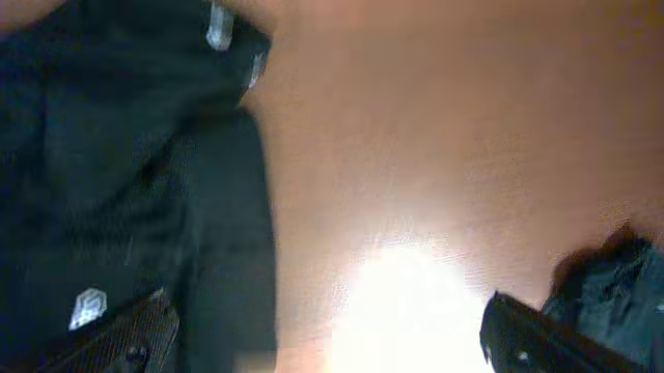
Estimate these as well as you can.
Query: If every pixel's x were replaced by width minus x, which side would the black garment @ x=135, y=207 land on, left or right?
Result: Right
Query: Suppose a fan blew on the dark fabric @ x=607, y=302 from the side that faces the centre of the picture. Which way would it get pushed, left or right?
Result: Right
